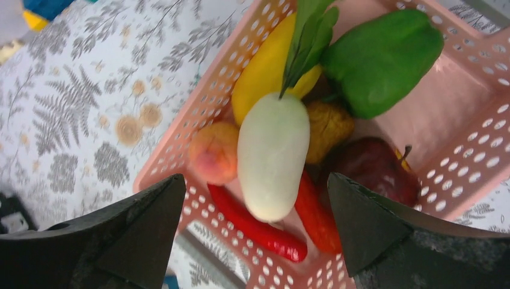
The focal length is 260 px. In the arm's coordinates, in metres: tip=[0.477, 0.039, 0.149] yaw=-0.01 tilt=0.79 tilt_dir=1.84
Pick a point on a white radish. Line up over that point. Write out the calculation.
White radish: at (273, 142)
Where the gripper would land: (275, 163)
Gap right in the image ≈ -0.001 m
Gap up in the image ≈ 0.016 m
Image right, in the arm's axes = (cos(yaw), sin(yaw)) = (cos(-0.01), sin(-0.01)) = (1.000, -0.010)
Image up, in the arm's axes = (-sin(yaw), cos(yaw)) = (0.010, 1.000)
Move = gap right · image right + gap up · image up = -0.001 · (1.000, -0.010) + 0.016 · (0.010, 1.000) = (-0.001, 0.016) m
Goal = tip + move = (0.477, 0.039) + (-0.001, 0.016) = (0.476, 0.055) m
Length of the move = √((-0.001)² + 0.016²) = 0.016 m
Lined up to begin with (within 0.02 m)? 0.016 < 0.02, so yes
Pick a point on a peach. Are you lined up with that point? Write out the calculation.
Peach: at (213, 144)
Where the gripper would land: (275, 163)
Gap right in the image ≈ -0.065 m
Gap up in the image ≈ 0.010 m
Image right, in the arm's axes = (cos(yaw), sin(yaw)) = (cos(-0.01), sin(-0.01)) = (1.000, -0.010)
Image up, in the arm's axes = (-sin(yaw), cos(yaw)) = (0.010, 1.000)
Move = gap right · image right + gap up · image up = -0.065 · (1.000, -0.010) + 0.010 · (0.010, 1.000) = (-0.065, 0.011) m
Goal = tip + move = (0.477, 0.039) + (-0.065, 0.011) = (0.412, 0.050) m
Length of the move = √((-0.065)² + 0.011²) = 0.066 m
Lined up (within 0.02 m)? 0.066 ≥ 0.02, so no
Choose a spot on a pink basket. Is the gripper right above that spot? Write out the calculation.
Pink basket: at (448, 118)
Where the gripper would land: (275, 163)
Gap right in the image ≈ 0.145 m
Gap up in the image ≈ 0.033 m
Image right, in the arm's axes = (cos(yaw), sin(yaw)) = (cos(-0.01), sin(-0.01)) = (1.000, -0.010)
Image up, in the arm's axes = (-sin(yaw), cos(yaw)) = (0.010, 1.000)
Move = gap right · image right + gap up · image up = 0.145 · (1.000, -0.010) + 0.033 · (0.010, 1.000) = (0.145, 0.032) m
Goal = tip + move = (0.477, 0.039) + (0.145, 0.032) = (0.622, 0.071) m
Length of the move = √(0.145² + 0.032²) = 0.148 m
Lined up (within 0.02 m)? 0.148 ≥ 0.02, so no
